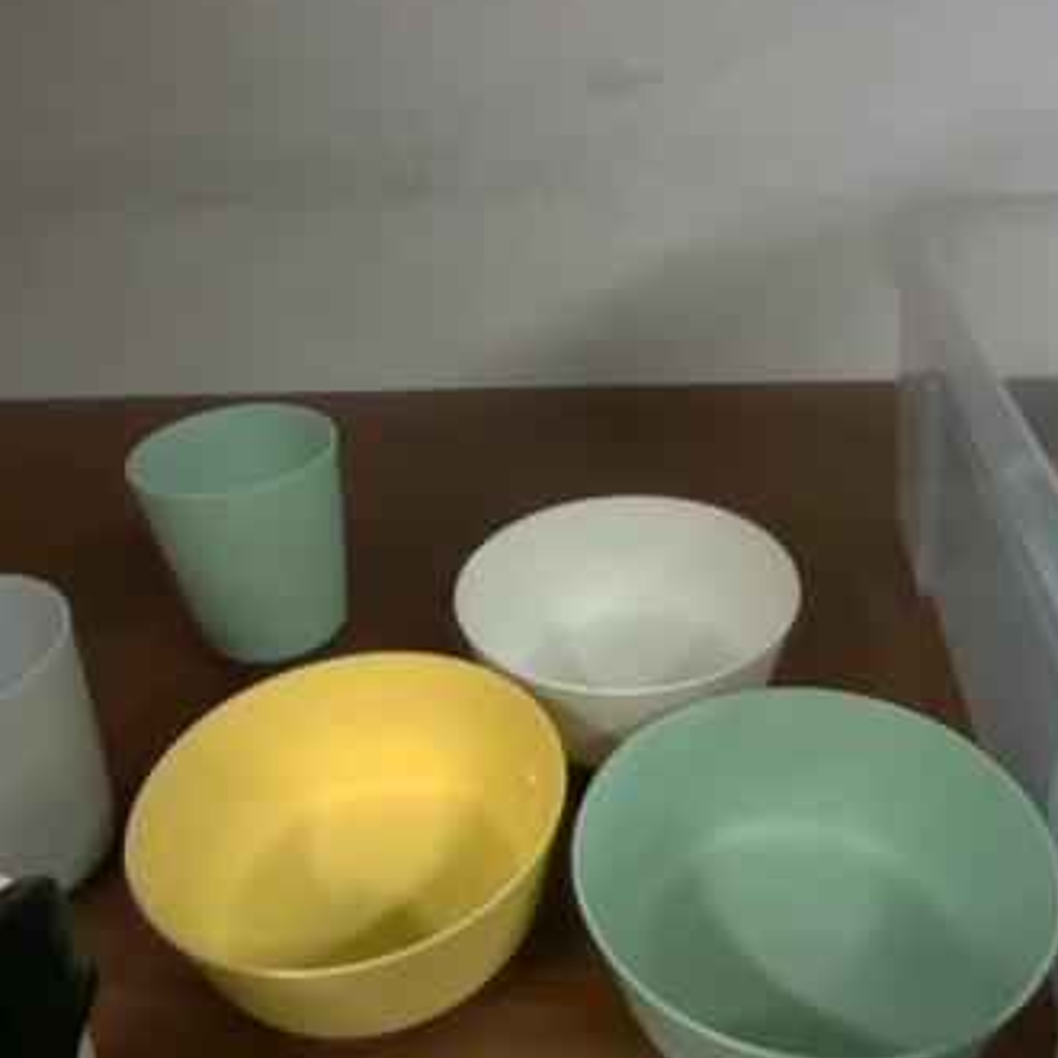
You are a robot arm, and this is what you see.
Operator: Which way should the container near (819,880) be pushed to move it toward the nearest side edge of the photo, left or right?
Robot: right
Operator: If you stood where the camera is, facing the same way, which way, left or right, would you turn your head to look straight at the container near (819,880)?
Robot: right
Operator: Pushing the yellow bowl near (347,803) from its right side in the image, would it travel toward the middle or the edge of the photo?
Robot: the edge
